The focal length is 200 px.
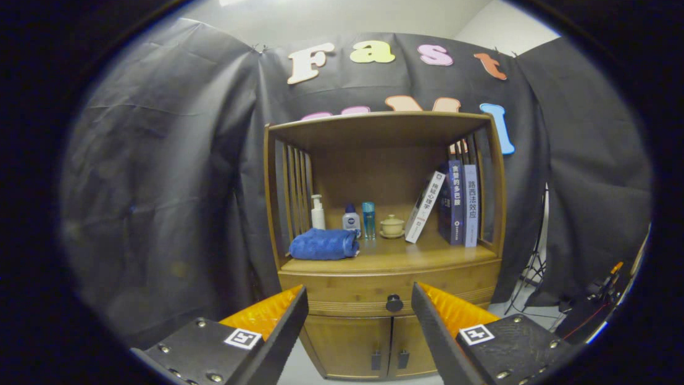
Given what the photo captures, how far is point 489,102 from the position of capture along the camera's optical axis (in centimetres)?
81.8

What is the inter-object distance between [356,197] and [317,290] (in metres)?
0.514

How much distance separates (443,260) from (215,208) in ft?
2.735

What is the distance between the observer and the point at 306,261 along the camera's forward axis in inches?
19.90

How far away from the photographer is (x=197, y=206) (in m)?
0.616

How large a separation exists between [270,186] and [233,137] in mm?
554

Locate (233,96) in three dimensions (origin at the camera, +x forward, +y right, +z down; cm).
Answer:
(77.9, -53.9, -55.0)

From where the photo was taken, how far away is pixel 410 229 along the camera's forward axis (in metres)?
0.600

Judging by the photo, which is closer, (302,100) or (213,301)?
(213,301)

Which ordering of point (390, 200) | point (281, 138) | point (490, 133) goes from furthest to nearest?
point (390, 200)
point (281, 138)
point (490, 133)

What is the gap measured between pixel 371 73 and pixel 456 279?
1.141 m

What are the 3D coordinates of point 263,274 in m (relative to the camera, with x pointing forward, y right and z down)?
(0.879, -0.401, 0.453)

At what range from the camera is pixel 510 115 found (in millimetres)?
794

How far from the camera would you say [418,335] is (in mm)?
400

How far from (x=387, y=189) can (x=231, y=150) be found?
736 mm

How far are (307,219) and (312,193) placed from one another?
14.1 centimetres

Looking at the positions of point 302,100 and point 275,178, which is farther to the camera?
point 302,100

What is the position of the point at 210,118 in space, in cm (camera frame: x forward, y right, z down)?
(66.3, -55.6, -37.1)

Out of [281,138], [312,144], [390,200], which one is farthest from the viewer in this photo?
[390,200]

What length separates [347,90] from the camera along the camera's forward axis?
0.954m

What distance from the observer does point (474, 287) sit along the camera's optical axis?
14.42 inches

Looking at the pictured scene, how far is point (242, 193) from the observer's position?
86.0 centimetres

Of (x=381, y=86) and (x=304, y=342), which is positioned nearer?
(x=304, y=342)
